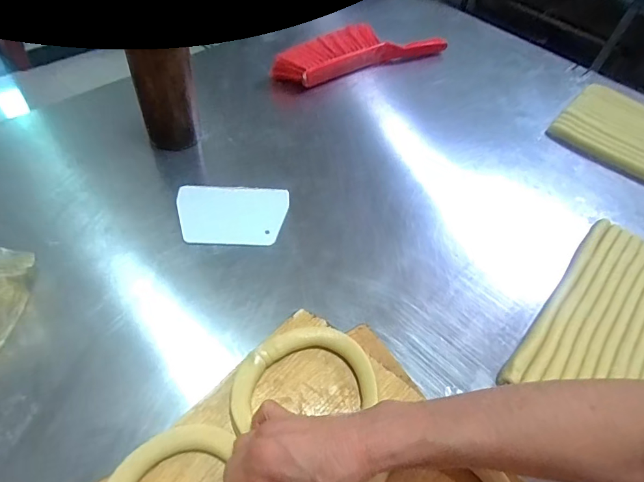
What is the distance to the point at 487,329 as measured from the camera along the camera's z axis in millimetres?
509

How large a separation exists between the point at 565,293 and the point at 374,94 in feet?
1.64

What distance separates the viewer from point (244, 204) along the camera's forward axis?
58.3 centimetres

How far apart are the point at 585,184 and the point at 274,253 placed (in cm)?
53.4

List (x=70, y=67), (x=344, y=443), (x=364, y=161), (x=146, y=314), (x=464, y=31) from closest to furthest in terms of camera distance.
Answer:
(x=344, y=443), (x=146, y=314), (x=364, y=161), (x=464, y=31), (x=70, y=67)

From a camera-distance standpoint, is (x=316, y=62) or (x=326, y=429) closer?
(x=326, y=429)

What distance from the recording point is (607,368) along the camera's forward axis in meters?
0.47

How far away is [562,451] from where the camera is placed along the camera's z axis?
0.27 metres

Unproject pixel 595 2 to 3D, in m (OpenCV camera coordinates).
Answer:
(1.019, -0.891, 1.559)

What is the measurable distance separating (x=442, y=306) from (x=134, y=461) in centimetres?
36.8

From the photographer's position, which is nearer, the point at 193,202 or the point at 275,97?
the point at 193,202

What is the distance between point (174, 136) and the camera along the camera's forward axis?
624 mm

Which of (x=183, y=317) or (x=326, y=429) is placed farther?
(x=183, y=317)

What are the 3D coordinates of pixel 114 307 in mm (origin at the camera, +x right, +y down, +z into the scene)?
(-234, 75, 471)

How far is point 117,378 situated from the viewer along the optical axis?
42.7cm

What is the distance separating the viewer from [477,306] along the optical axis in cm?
52.9

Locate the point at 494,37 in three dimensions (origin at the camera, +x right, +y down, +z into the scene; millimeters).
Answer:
(415, -490, 1005)

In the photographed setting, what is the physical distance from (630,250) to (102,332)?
692 mm

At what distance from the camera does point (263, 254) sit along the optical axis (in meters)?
0.54

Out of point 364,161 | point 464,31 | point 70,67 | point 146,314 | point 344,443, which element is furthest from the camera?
point 70,67

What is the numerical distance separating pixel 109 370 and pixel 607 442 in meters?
0.43

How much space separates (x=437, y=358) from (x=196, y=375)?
26.7 cm

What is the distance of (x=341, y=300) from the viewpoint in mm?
511
